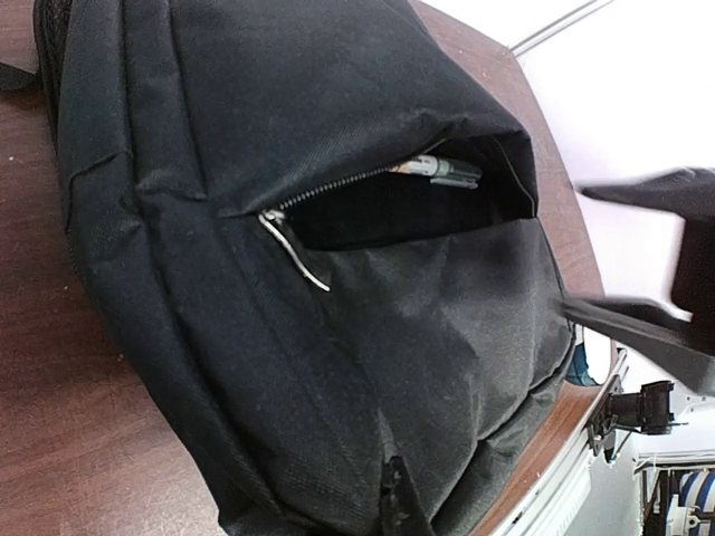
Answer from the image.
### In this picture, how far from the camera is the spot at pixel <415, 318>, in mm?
162 mm.

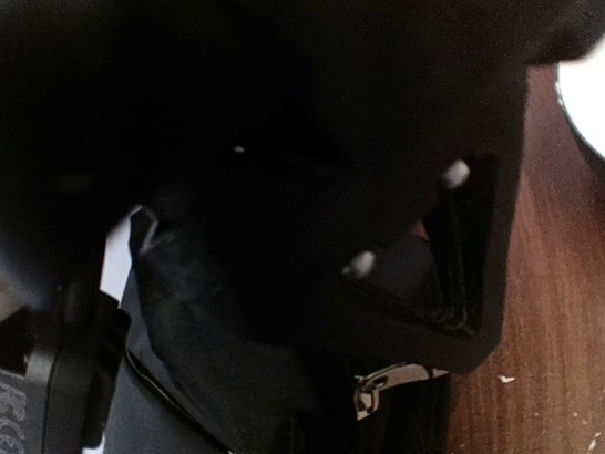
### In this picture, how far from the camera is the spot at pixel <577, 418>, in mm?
120 mm.

